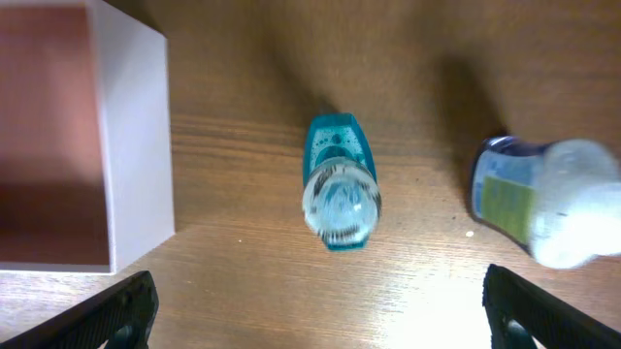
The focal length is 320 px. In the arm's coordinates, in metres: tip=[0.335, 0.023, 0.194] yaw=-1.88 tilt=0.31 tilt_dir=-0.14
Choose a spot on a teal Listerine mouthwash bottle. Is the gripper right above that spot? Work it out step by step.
Teal Listerine mouthwash bottle: pixel (342, 199)
Going straight down, the gripper lands at: (320, 183)
Error right in the image ≈ 0.012 m
Error up in the image ≈ 0.022 m (measured in the arm's xy plane; from this camera angle, the point appears below the landing spot)
Image right, in the arm's axes = (cos(yaw), sin(yaw)) = (cos(-1.88), sin(-1.88)) = (-0.304, -0.953)
Image up, in the arm's axes = (-sin(yaw), cos(yaw)) = (0.953, -0.304)
Move = error right × image right + error up × image up = 0.012 × (-0.304, -0.953) + 0.022 × (0.953, -0.304) = (0.017, -0.018) m
Target = tip + move = (0.335, 0.023) + (0.017, -0.018) = (0.352, 0.005) m
Length of the move = √(0.017² + (-0.018)²) = 0.025 m
Lined up (within 0.02 m)? 0.025 ≥ 0.02, so no
